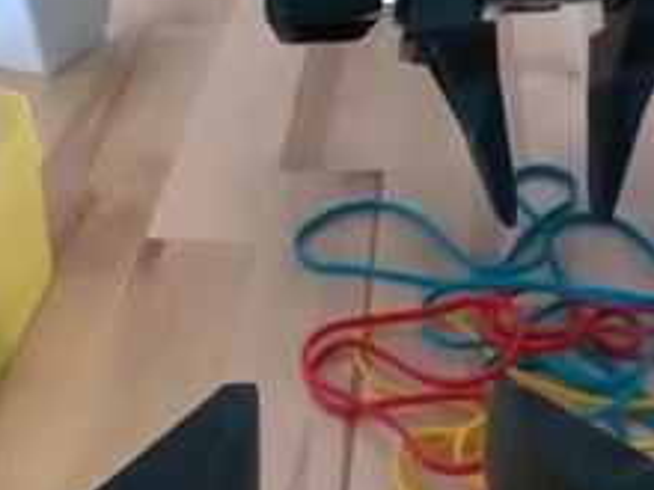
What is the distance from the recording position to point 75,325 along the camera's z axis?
325 mm

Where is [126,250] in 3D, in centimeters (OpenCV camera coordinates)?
(-7.5, 0.2, 35.4)

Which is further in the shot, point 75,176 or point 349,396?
point 75,176

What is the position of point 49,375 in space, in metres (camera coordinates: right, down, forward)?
(-0.090, 0.042, 0.307)

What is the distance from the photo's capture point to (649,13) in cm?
30.4

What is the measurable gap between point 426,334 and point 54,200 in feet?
0.541

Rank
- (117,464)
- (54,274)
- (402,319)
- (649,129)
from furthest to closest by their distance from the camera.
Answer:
(649,129) → (54,274) → (402,319) → (117,464)

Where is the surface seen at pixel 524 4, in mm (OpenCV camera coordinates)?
(67, -82, 333)

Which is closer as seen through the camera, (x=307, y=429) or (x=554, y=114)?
(x=307, y=429)

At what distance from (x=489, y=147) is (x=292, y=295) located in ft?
0.270

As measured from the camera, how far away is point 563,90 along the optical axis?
0.416 m

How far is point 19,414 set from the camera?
0.295 meters

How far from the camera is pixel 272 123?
0.412 meters

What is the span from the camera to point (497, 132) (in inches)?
12.67

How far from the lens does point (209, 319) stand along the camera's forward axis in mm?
322

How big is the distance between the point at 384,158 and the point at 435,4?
0.091m

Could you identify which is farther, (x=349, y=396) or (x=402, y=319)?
(x=402, y=319)

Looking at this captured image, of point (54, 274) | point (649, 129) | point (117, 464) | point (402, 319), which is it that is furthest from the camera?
point (649, 129)

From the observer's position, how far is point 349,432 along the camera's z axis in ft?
0.921

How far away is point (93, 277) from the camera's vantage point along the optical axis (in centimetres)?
34.4

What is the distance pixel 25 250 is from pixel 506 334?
0.159m

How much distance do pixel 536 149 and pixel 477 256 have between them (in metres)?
0.070

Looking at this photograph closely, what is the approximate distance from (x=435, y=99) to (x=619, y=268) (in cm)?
12.5
